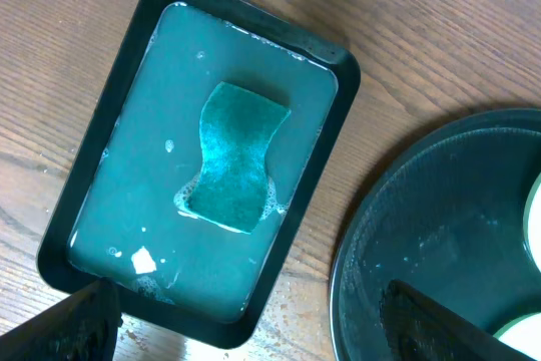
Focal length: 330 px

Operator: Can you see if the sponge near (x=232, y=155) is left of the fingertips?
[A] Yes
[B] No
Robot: [A]
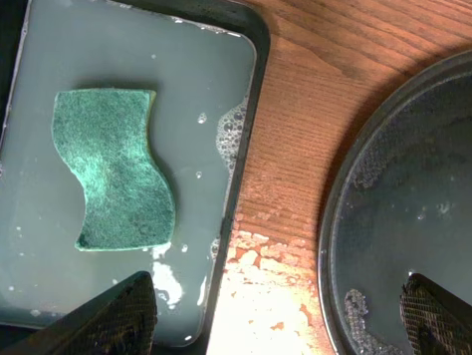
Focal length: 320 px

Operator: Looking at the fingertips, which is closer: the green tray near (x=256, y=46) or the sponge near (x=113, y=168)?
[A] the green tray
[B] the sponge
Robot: [B]
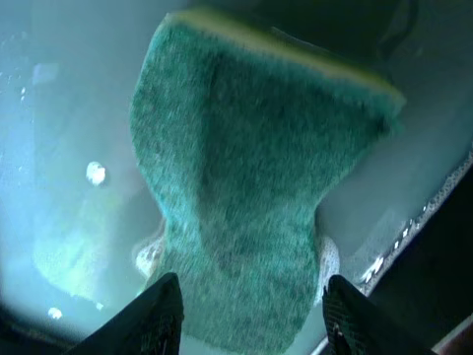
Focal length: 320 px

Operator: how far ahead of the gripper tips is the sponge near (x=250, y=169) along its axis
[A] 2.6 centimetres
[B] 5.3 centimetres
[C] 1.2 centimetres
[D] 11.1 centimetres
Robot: [C]
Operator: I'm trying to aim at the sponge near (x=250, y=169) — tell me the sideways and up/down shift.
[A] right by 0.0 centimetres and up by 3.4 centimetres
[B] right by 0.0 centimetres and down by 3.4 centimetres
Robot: [A]
